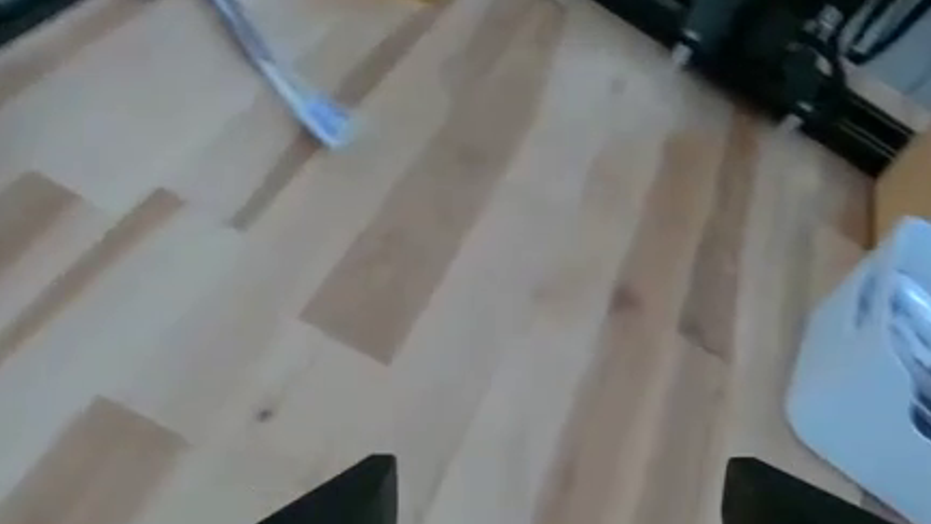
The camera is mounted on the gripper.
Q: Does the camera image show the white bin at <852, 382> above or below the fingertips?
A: above
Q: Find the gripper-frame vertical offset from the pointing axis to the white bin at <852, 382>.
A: 78 millimetres down
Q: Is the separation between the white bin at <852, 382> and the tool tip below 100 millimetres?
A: no
